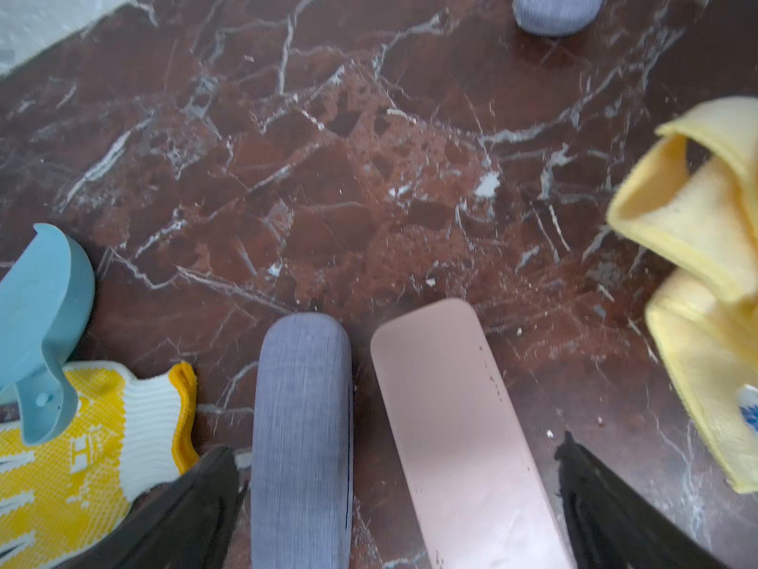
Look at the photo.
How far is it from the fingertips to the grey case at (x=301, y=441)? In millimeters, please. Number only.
111
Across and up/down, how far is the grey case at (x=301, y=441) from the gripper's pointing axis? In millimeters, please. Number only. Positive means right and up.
-55, -72
